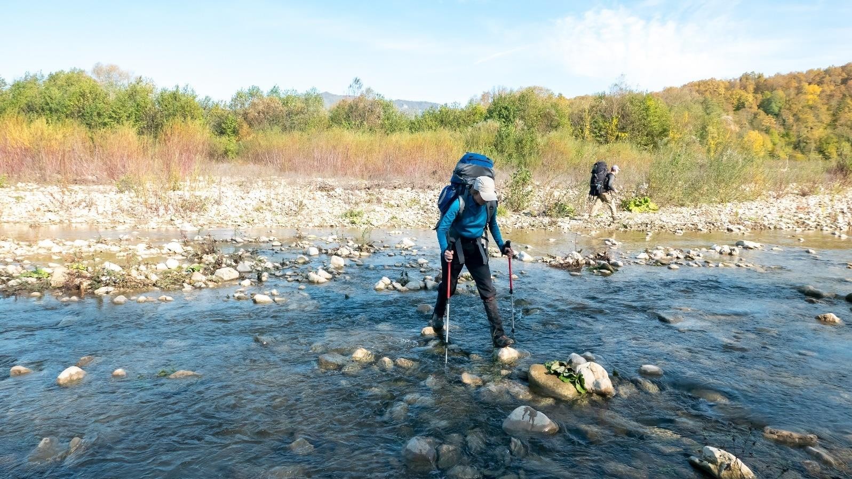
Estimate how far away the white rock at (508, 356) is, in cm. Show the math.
Opposite edges: (494, 352), (519, 357)
Actual size ≈ 30.9 cm
Size in the image = sqrt((519 - 494)^2 + (357 - 352)^2) = 25 px
Focal length ≈ 490 px
Depth = focal length * actual size / size in the image = 490 * 30.9 / 25 = 605.6 cm
